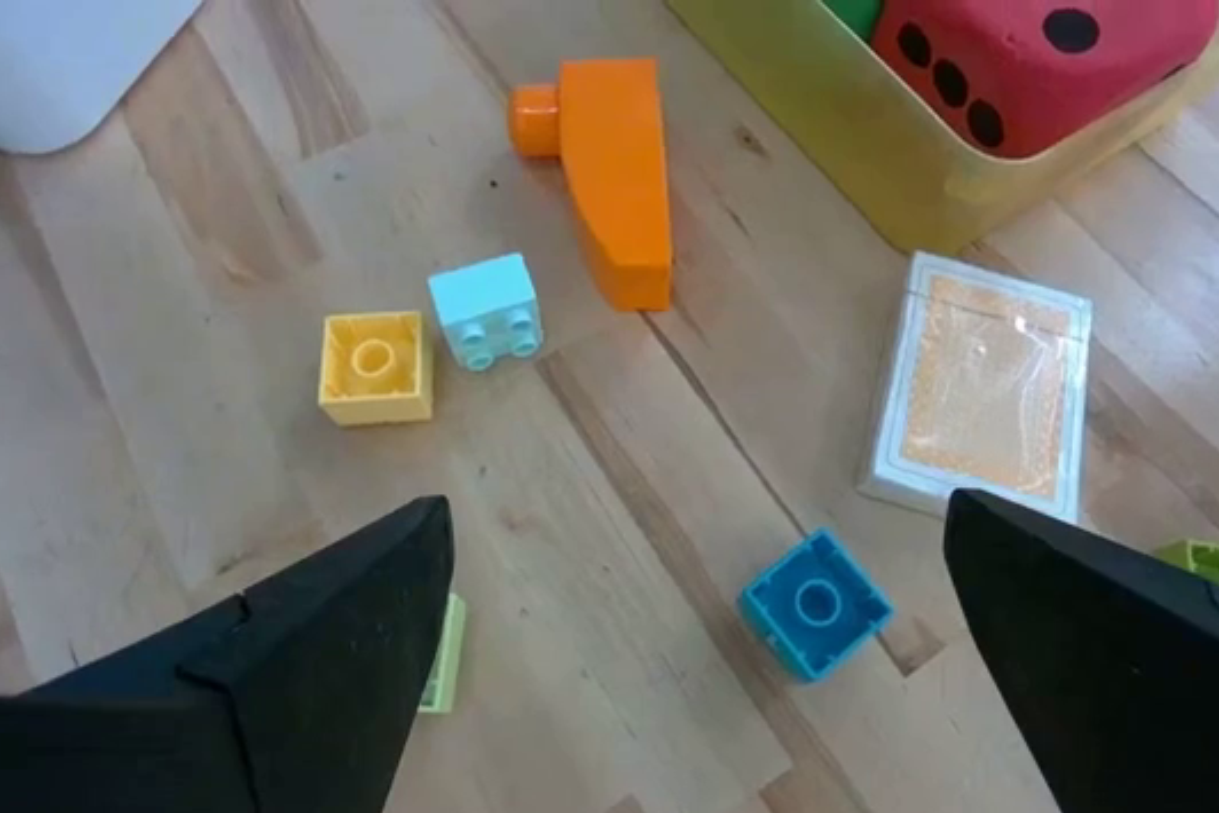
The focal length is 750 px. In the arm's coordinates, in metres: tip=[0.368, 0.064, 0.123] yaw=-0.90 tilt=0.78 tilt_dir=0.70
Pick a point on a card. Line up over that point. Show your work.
Card: pixel (984, 376)
Spot straight below the gripper: (690, 642)
Error right in the picture ≈ 0.100 m
Error up in the picture ≈ 0.084 m
Picture right, in the arm's axes = (cos(yaw), sin(yaw)) = (cos(-0.90), sin(-0.90)) = (0.622, -0.783)
Picture up, in the arm's axes = (-sin(yaw), cos(yaw)) = (0.783, 0.622)
Move = error right · picture right + error up · picture up = 0.100 · (0.622, -0.783) + 0.084 · (0.783, 0.622) = (0.128, -0.026) m
New position = tip + move = (0.368, 0.064) + (0.128, -0.026) = (0.496, 0.038) m
Distance to move = √(0.128² + (-0.026)²) = 0.131 m
Lined up before the move (within 0.02 m)? 0.131 ≥ 0.02, so no
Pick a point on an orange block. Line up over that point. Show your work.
Orange block: pixel (603, 170)
Spot straight below the gripper: (690, 642)
Error right in the picture ≈ -0.029 m
Error up in the picture ≈ 0.155 m
Picture right, in the arm's axes = (cos(yaw), sin(yaw)) = (cos(-0.90), sin(-0.90)) = (0.622, -0.783)
Picture up, in the arm's axes = (-sin(yaw), cos(yaw)) = (0.783, 0.622)
Move = error right · picture right + error up · picture up = -0.029 · (0.622, -0.783) + 0.155 · (0.783, 0.622) = (0.103, 0.119) m
New position = tip + move = (0.368, 0.064) + (0.103, 0.119) = (0.471, 0.183) m
Distance to move = √(0.103² + 0.119²) = 0.157 m
Lined up before the move (within 0.02 m)? 0.157 ≥ 0.02, so no
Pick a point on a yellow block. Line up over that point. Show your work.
Yellow block: pixel (372, 365)
Spot straight below the gripper: (690, 642)
Error right in the picture ≈ -0.104 m
Error up in the picture ≈ 0.085 m
Picture right, in the arm's axes = (cos(yaw), sin(yaw)) = (cos(-0.90), sin(-0.90)) = (0.622, -0.783)
Picture up, in the arm's axes = (-sin(yaw), cos(yaw)) = (0.783, 0.622)
Move = error right · picture right + error up · picture up = -0.104 · (0.622, -0.783) + 0.085 · (0.783, 0.622) = (0.002, 0.134) m
New position = tip + move = (0.368, 0.064) + (0.002, 0.134) = (0.370, 0.198) m
Distance to move = √(0.002² + 0.134²) = 0.134 m
Lined up before the move (within 0.02 m)? 0.134 ≥ 0.02, so no
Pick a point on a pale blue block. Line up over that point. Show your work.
Pale blue block: pixel (486, 310)
Spot straight below the gripper: (690, 642)
Error right in the picture ≈ -0.065 m
Error up in the picture ≈ 0.097 m
Picture right, in the arm's axes = (cos(yaw), sin(yaw)) = (cos(-0.90), sin(-0.90)) = (0.622, -0.783)
Picture up, in the arm's axes = (-sin(yaw), cos(yaw)) = (0.783, 0.622)
Move = error right · picture right + error up · picture up = -0.065 · (0.622, -0.783) + 0.097 · (0.783, 0.622) = (0.036, 0.111) m
New position = tip + move = (0.368, 0.064) + (0.036, 0.111) = (0.404, 0.175) m
Distance to move = √(0.036² + 0.111²) = 0.117 m
Lined up before the move (within 0.02 m)? 0.117 ≥ 0.02, so no
